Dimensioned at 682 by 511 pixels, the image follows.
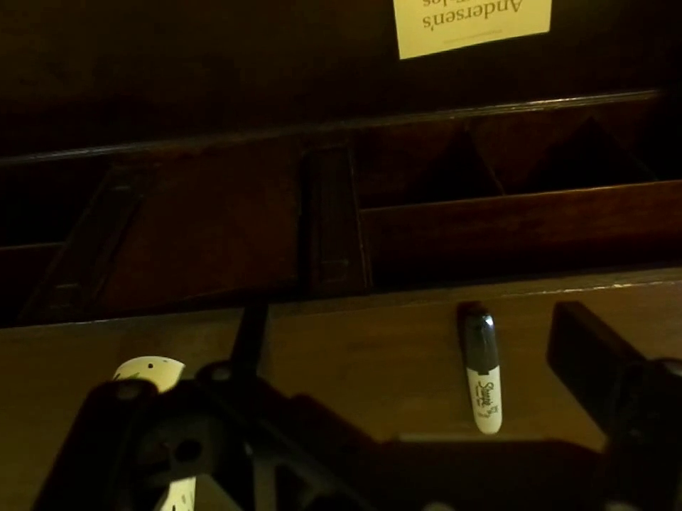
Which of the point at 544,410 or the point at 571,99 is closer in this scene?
the point at 544,410

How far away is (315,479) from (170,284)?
0.311m

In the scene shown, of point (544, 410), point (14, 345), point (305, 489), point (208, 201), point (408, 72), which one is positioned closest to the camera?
point (305, 489)

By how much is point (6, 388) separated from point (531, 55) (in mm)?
519

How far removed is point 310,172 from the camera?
1.617 feet

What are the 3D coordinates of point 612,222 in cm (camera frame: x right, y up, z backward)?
(21.7, 2.6, -43.0)

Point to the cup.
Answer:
[160, 371]

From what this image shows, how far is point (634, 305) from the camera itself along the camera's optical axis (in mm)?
338

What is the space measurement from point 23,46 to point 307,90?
25.8cm

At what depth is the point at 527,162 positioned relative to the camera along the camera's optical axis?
555 millimetres

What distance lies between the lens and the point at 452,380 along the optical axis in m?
0.383

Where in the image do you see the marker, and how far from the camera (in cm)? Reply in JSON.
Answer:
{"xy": [484, 375], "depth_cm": 37.2}

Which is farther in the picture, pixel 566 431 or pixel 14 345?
pixel 566 431

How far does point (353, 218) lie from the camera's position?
0.429m

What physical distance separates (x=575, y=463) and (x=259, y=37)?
45.3 centimetres

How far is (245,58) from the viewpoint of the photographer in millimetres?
475

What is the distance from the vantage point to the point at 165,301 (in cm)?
35.1

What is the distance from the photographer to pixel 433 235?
43.9 cm

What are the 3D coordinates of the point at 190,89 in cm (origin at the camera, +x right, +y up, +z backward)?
(-14.4, 15.8, -48.9)
